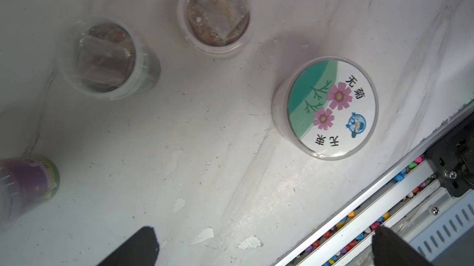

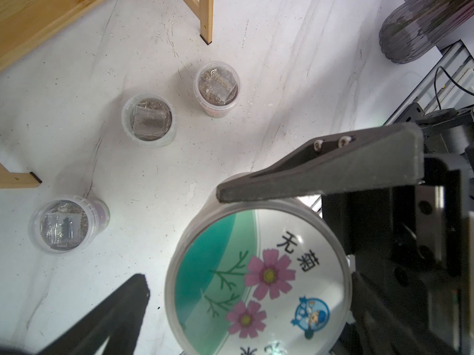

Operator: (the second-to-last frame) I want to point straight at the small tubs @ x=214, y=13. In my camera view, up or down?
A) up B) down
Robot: A
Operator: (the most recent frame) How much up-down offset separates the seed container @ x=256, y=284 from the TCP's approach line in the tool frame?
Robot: up by 0.3 inches
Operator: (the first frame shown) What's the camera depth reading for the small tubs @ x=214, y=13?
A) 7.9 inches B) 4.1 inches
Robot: A
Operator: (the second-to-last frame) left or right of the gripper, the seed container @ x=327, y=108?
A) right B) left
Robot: A
